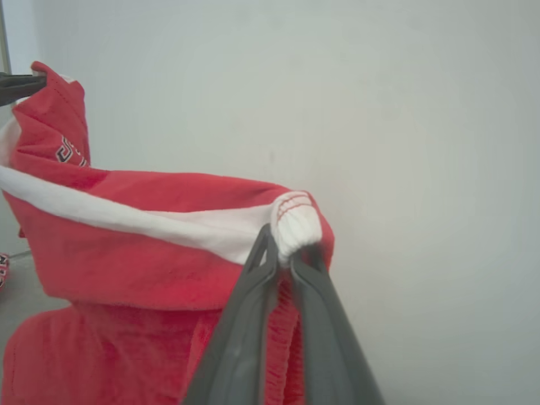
What's the distance from my viewpoint to point (143,52) in cm?
Answer: 66.1
Which sits closer to the camera, point (334,17) or point (198,122), in this frame?
Answer: point (334,17)
depth of point (444,280) relative to point (520,227), how much more
Give it in cm.
Answer: 5.4
Point (241,138) is how far from the camera in cm?
Answer: 51.5
